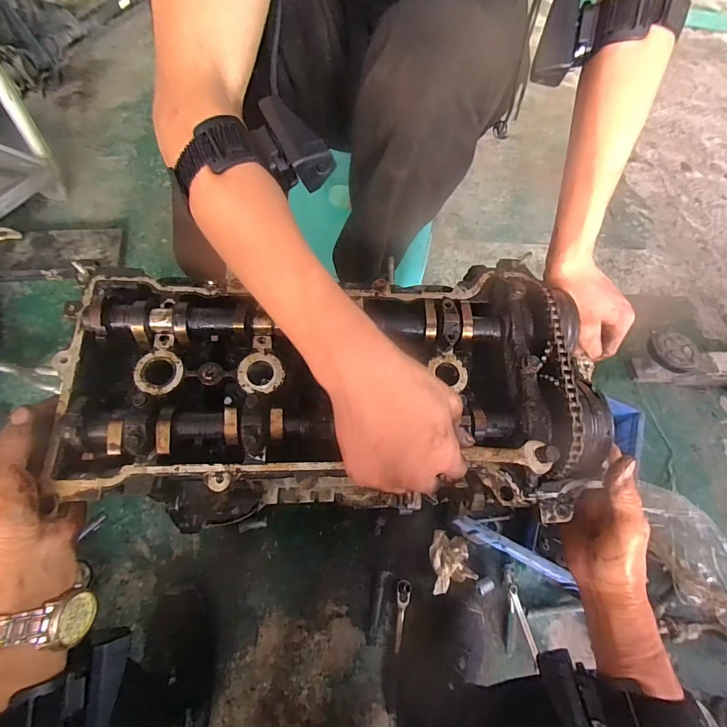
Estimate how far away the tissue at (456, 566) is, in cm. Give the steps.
Edges: (439, 529), (439, 595)
Real span parallel to the image plane ≈ 12.9 cm
Span in the image = 595 - 529 = 66 px
Focal length ≈ 380 px
Distance from the camera = focal length * real span / span in the image = 380 * 12.9 / 66 = 74.3 cm
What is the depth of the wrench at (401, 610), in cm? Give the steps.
Edges: (401, 579), (399, 652)
Real span parallel to the image plane ≈ 13.5 cm
Span in the image = sqrt((401 - 399)^2 + (652 - 579)^2) = 73 px
Distance from the camera = focal length * real span / span in the image = 380 * 13.5 / 73 = 70.3 cm
